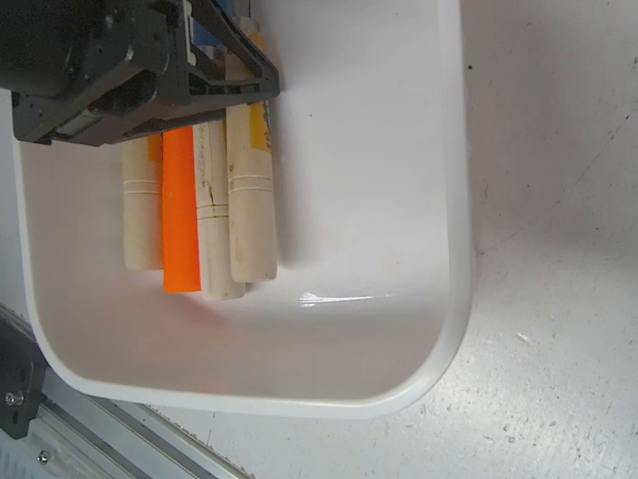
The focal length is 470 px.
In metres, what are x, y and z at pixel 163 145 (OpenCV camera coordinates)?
(-0.092, -0.053, 0.292)

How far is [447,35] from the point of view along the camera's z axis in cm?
14.9

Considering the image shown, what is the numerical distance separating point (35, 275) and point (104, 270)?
0.116 ft

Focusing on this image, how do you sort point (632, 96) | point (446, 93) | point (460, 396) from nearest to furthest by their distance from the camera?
point (446, 93) → point (632, 96) → point (460, 396)

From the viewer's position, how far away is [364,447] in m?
0.24

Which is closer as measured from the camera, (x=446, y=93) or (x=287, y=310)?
(x=446, y=93)

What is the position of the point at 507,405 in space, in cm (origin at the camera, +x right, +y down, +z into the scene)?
(8.8, 7.1, 20.9)

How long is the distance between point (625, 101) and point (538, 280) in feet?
0.26

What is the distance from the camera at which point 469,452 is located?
21.8 centimetres

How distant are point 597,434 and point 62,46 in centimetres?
25.5

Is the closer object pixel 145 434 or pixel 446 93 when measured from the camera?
pixel 446 93

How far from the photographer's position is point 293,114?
255mm

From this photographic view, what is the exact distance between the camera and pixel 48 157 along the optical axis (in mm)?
280

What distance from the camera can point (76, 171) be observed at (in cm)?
28.8

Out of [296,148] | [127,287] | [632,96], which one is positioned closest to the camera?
[632,96]

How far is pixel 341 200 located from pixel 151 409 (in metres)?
0.19

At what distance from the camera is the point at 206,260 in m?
0.27

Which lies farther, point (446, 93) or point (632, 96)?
point (632, 96)

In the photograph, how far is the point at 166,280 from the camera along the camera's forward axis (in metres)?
0.28

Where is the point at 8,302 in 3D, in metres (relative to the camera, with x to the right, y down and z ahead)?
(-0.237, 0.045, 0.384)

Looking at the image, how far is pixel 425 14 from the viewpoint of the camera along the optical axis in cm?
21.8

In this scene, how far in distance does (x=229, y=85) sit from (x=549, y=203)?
15.6cm

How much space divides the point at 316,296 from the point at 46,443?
0.25 meters
